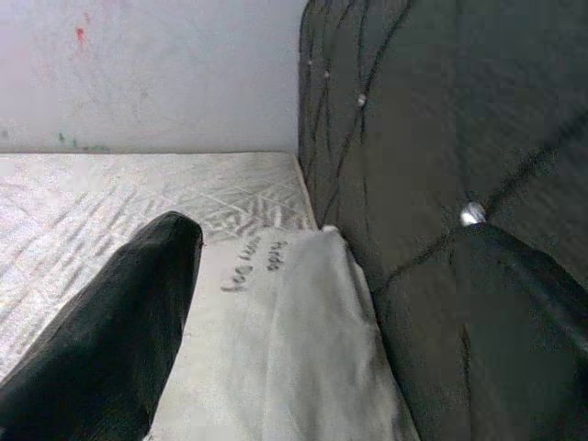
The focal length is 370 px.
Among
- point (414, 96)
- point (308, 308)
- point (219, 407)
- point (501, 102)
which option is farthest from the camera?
point (308, 308)

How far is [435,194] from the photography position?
306 millimetres

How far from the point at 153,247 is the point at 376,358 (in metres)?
0.353

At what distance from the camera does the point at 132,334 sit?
0.062 meters

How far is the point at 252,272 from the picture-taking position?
0.472m

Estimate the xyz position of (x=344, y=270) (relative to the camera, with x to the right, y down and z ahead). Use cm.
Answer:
(6.8, 7.3, 50.3)

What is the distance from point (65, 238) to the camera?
2.752 ft

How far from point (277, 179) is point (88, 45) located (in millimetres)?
748

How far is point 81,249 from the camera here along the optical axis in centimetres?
80.4

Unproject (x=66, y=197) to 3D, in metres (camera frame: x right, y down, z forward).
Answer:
(-0.624, -0.052, 1.024)

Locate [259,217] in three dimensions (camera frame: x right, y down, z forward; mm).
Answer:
(-86, 3, 937)

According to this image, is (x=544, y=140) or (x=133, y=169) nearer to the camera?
(x=544, y=140)

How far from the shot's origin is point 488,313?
3.31 inches

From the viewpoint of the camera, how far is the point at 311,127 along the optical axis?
0.980 metres

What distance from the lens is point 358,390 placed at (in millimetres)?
337

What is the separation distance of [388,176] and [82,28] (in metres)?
1.204

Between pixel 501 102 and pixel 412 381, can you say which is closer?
pixel 501 102

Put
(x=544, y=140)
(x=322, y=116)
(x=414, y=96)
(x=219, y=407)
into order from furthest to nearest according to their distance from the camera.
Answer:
1. (x=322, y=116)
2. (x=414, y=96)
3. (x=219, y=407)
4. (x=544, y=140)

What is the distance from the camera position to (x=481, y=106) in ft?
0.811

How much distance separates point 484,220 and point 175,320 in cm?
21.9

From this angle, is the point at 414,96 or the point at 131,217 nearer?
the point at 414,96

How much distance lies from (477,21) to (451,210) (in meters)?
0.131

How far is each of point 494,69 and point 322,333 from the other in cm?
27.8
